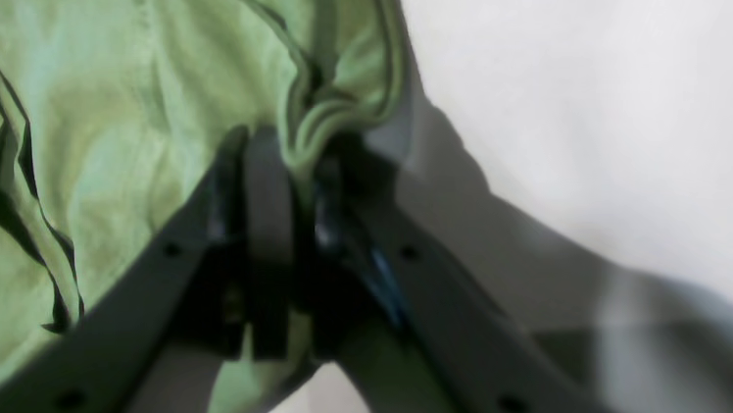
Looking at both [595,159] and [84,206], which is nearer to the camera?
[595,159]

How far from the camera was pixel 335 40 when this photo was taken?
0.329 feet

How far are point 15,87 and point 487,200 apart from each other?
0.161 metres

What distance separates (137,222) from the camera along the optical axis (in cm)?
14.2

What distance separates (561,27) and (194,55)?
0.074 metres

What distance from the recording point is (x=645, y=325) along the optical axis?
0.096m

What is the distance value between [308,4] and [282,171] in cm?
3.1

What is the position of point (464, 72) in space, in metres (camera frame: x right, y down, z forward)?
(0.017, -0.024, 0.100)

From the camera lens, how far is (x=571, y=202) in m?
0.097

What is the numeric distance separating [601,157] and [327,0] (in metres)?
0.054

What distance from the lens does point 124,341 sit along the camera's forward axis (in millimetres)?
61

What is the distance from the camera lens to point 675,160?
0.287 ft

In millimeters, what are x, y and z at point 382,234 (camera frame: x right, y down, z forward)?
(2, 4, 85)

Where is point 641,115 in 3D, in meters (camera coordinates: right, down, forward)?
(0.041, -0.014, 0.088)

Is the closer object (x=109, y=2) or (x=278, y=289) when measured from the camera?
(x=278, y=289)

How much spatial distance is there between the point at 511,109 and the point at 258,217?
0.048m

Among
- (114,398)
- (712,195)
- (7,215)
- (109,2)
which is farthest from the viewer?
(7,215)

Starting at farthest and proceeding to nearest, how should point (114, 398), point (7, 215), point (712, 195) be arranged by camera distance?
point (7, 215) > point (712, 195) > point (114, 398)

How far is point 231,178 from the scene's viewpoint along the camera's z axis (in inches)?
3.90

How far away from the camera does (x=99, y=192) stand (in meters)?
0.147

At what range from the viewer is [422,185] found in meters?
0.105

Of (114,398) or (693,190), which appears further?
(693,190)
